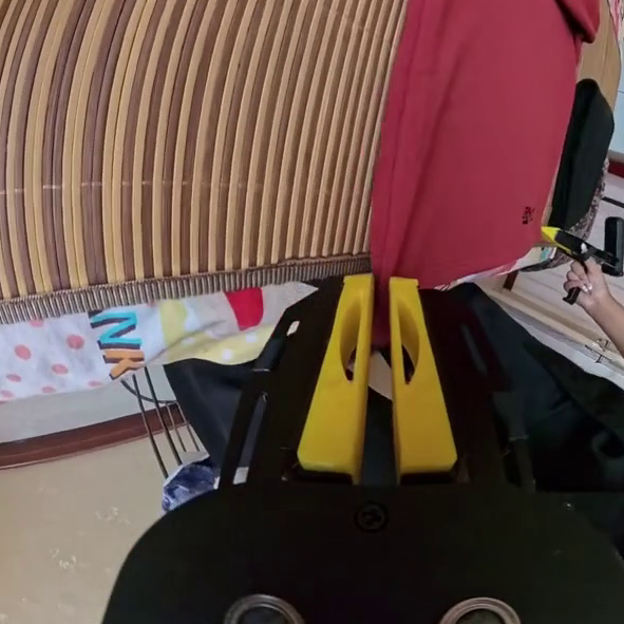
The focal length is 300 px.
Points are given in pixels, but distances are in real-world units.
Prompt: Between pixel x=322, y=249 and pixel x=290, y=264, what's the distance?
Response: around 2.1 centimeters

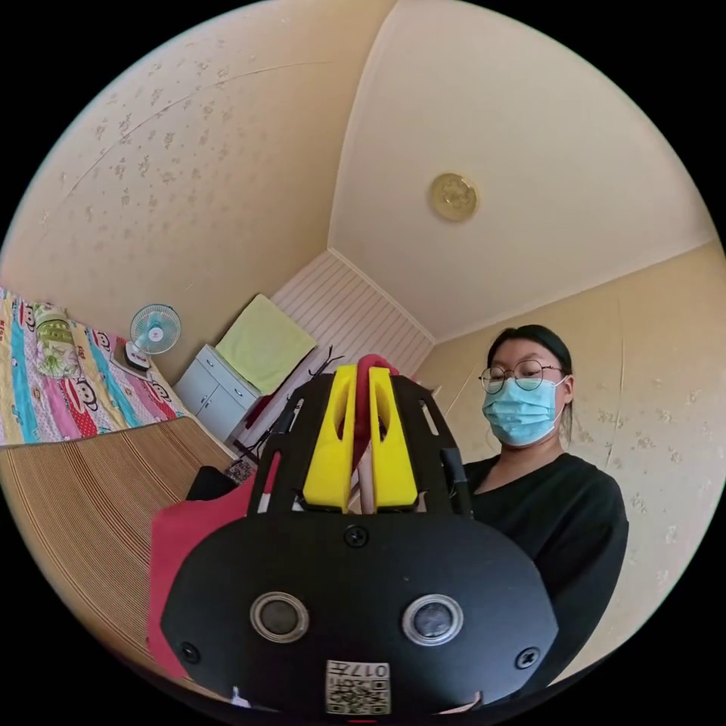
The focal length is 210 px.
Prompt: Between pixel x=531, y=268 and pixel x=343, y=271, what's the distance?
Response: around 230.2 centimeters

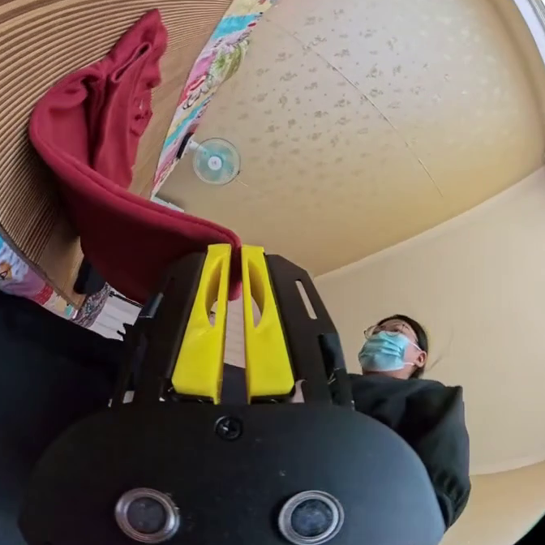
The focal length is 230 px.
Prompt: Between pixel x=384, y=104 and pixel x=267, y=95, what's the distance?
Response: around 76.8 centimeters

